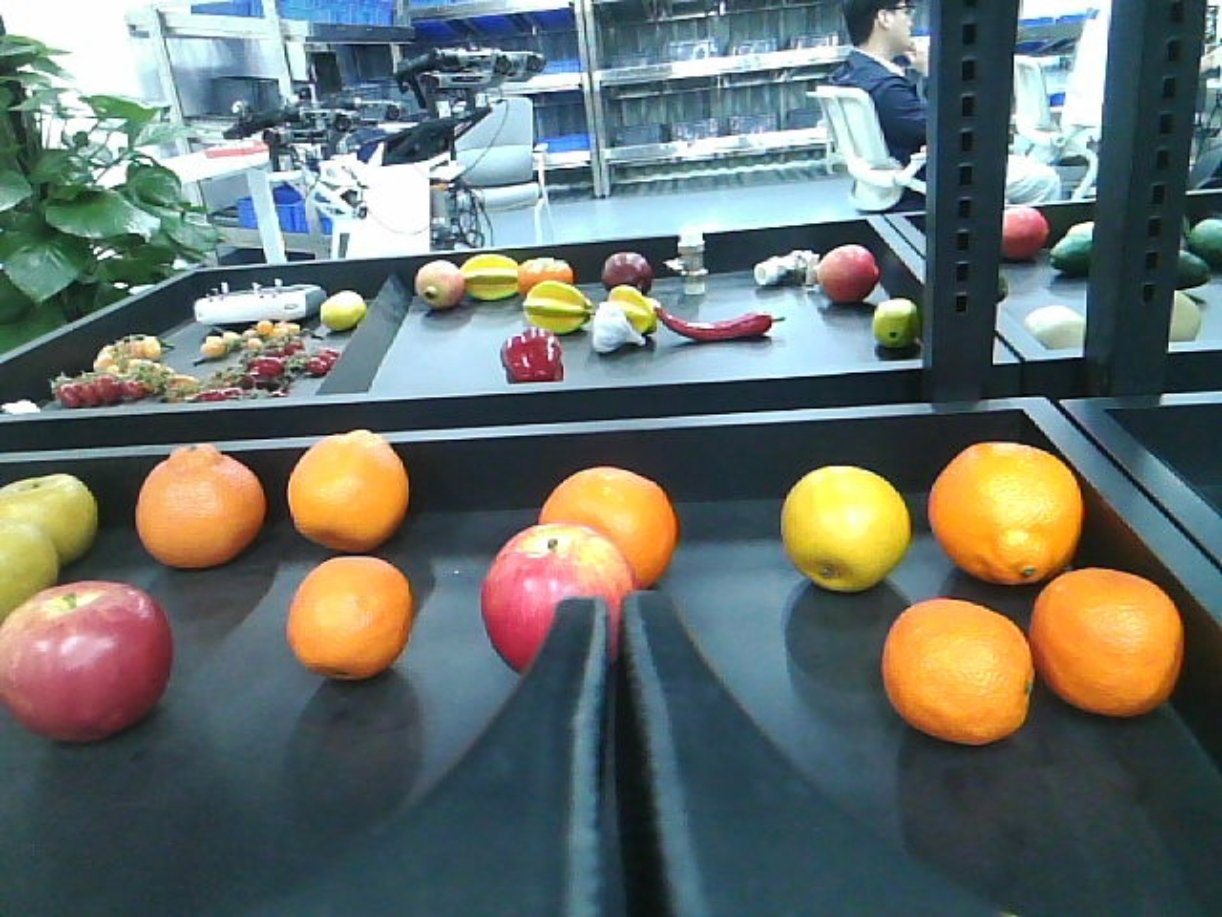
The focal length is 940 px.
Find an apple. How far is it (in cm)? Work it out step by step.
Pixel: (86, 648)
Opposite edges: (86, 581), (86, 740)
Size in pixels = 740 − 581 = 159 px
Physical size ≈ 9.4 cm
Depth = focal length × physical size / size in pixels = 940 × 9.4 / 159 = 55.6 cm
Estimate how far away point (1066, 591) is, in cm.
51.3
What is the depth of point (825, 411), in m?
0.787
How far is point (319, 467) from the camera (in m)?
0.746
